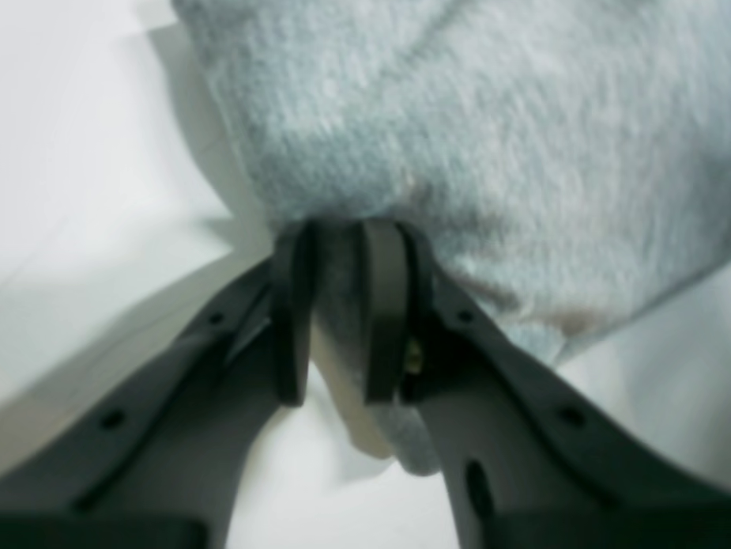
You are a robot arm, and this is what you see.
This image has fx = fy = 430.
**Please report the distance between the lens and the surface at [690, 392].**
7.2 in

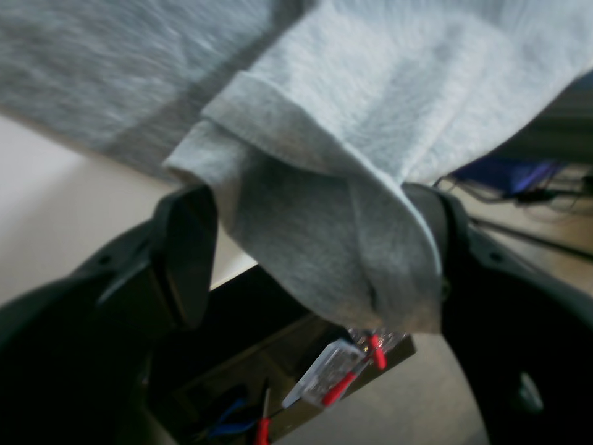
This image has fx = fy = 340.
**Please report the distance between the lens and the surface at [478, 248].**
2.9 in

